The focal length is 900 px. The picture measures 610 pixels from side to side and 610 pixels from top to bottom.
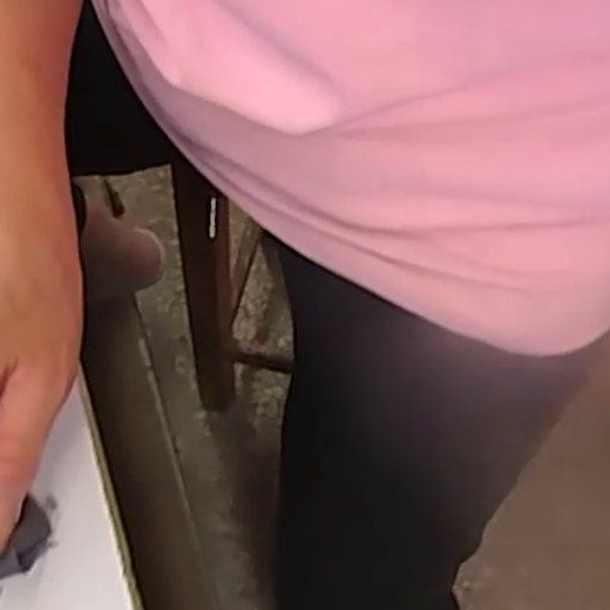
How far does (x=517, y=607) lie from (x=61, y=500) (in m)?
0.805

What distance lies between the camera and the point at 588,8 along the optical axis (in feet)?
0.823

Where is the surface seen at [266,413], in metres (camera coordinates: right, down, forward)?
(-0.048, 0.124, 1.093)

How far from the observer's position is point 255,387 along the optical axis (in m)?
1.121

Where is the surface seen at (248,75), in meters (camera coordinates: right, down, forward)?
(-0.021, -0.084, 0.318)

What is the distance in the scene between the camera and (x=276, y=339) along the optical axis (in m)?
1.141

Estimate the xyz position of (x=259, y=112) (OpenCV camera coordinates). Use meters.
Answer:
(-0.017, -0.072, 0.325)

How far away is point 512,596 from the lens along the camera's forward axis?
3.347 feet

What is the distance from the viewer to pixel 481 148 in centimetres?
36.5

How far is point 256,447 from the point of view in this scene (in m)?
1.064

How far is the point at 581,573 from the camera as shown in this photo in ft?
3.384

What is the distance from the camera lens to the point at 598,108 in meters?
0.345

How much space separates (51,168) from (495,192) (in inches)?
7.13

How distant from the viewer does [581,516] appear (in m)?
1.051

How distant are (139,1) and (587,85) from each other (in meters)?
0.172
